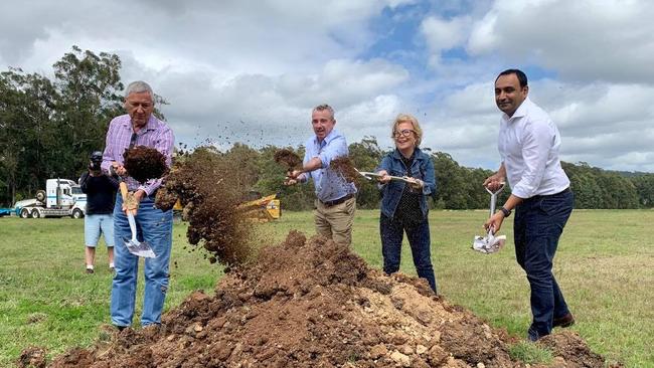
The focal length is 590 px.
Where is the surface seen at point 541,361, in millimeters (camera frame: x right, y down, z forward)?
(1428, 1181, 3914)

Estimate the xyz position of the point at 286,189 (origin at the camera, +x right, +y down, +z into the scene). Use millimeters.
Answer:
(-551, 75, 7965)

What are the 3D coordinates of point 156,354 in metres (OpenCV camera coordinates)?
(-1.07, 1.07, 3.71)

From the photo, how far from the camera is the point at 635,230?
24.5m

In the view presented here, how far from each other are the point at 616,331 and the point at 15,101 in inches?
2133

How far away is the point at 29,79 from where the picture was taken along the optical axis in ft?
169

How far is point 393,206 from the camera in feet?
19.2

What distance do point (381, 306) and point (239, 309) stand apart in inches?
38.1

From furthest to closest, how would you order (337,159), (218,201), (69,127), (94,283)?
(69,127) > (94,283) > (337,159) > (218,201)

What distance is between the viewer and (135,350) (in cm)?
389

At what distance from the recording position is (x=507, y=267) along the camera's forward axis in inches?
429

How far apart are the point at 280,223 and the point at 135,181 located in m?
3.32

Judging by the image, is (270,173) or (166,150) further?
(270,173)

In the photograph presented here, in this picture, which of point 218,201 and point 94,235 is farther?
point 94,235

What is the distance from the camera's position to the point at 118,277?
17.2ft

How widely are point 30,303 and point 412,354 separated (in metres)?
5.56

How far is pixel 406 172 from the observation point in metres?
5.90

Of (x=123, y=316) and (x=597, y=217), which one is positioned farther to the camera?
(x=597, y=217)

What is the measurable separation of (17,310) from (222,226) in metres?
3.47

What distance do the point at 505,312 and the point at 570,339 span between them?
106 inches

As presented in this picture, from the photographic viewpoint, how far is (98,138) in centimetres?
4975

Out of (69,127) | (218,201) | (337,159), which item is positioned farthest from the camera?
(69,127)

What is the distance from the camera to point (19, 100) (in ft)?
166
